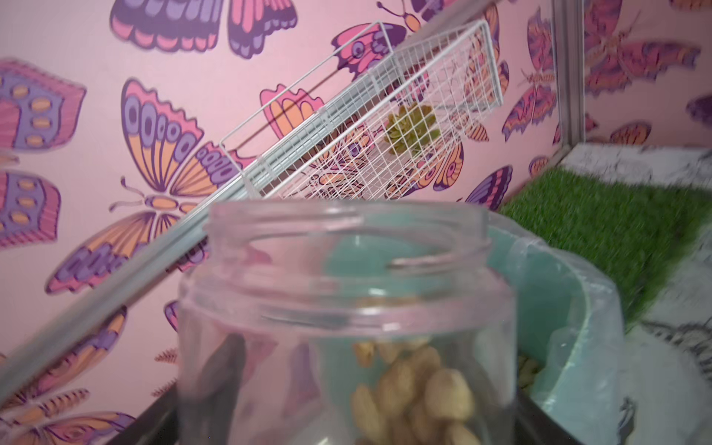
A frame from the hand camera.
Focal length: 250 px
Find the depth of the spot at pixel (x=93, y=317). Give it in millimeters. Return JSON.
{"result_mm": 305}
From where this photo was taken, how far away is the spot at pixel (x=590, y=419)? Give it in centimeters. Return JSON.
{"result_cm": 14.5}
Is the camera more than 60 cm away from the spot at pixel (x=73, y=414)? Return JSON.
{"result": false}
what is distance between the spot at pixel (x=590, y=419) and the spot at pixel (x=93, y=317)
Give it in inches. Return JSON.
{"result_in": 18.8}
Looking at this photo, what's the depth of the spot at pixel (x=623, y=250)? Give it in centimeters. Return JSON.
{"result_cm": 37.1}
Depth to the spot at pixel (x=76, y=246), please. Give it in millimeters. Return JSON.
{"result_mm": 298}
